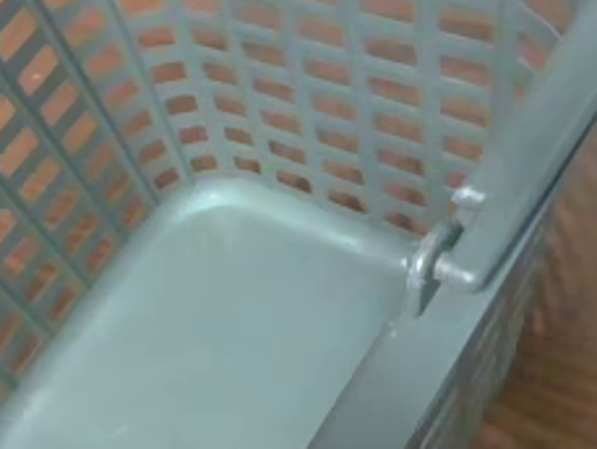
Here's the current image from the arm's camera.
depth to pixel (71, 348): 19.1 inches
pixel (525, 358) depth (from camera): 18.2 inches
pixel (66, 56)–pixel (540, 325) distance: 11.3 inches
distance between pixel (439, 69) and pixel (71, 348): 10.3 inches
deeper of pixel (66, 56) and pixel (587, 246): pixel (587, 246)
